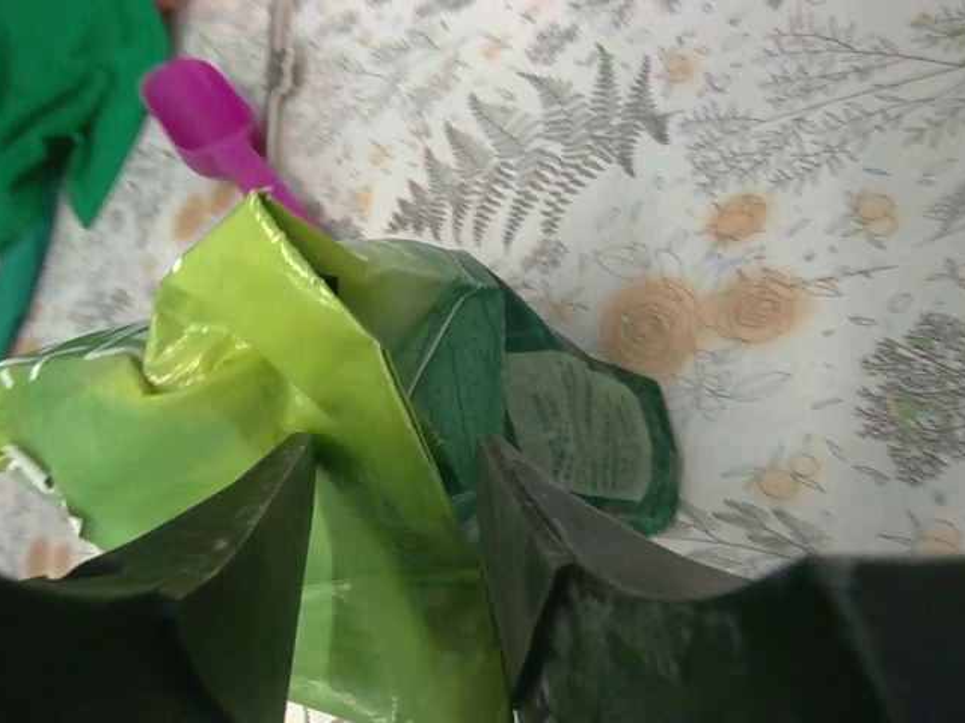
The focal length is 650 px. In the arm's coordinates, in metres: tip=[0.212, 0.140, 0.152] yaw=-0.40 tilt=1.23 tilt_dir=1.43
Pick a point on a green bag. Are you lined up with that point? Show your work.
Green bag: pixel (300, 323)
Spot straight below the gripper: (394, 448)
Gap right in the image ~ 0.012 m, after correcting for the viewing angle (in raw pixels, the point is left of the landing spot)
Gap up in the image ~ 0.016 m
Image right, in the arm's axes = (cos(yaw), sin(yaw)) = (cos(-0.40), sin(-0.40)) = (0.921, -0.389)
Image up, in the arm's axes = (-sin(yaw), cos(yaw)) = (0.389, 0.921)
Move = gap right * image right + gap up * image up = 0.012 * (0.921, -0.389) + 0.016 * (0.389, 0.921) = (0.017, 0.010) m
Goal = tip + move = (0.212, 0.140) + (0.017, 0.010) = (0.229, 0.150) m
Length of the move = sqrt(0.017**2 + 0.010**2) = 0.01972 m
Lined up (within 0.02 m)? 0.01972 < 0.02, so yes
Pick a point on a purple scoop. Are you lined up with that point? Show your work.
Purple scoop: pixel (202, 113)
Spot straight below the gripper: (394, 448)
Gap right in the image ~ -0.254 m
Gap up in the image ~ 0.274 m
Image right, in the arm's axes = (cos(yaw), sin(yaw)) = (cos(-0.40), sin(-0.40)) = (0.921, -0.389)
Image up, in the arm's axes = (-sin(yaw), cos(yaw)) = (0.389, 0.921)
Move = gap right * image right + gap up * image up = -0.254 * (0.921, -0.389) + 0.274 * (0.389, 0.921) = (-0.127, 0.351) m
Goal = tip + move = (0.212, 0.140) + (-0.127, 0.351) = (0.085, 0.491) m
Length of the move = sqrt((-0.127)**2 + 0.351**2) = 0.373 m
Lined up (within 0.02 m)? 0.373 >= 0.02, so no
